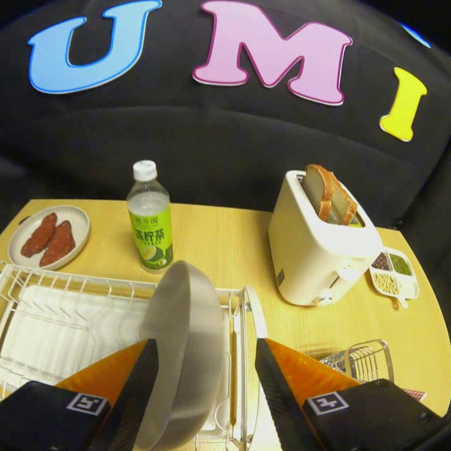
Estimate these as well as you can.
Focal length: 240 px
The wooden table at pixel (235, 235) sits 17.7 inches from the camera.
Seen from the camera, the toaster at pixel (320, 245) lies at a depth of 10.2 inches.
By my estimate, the dish rack at pixel (32, 328) is 10.5 inches from the camera.
In reality, the bottle at pixel (150, 217) is 2.1 inches wide.
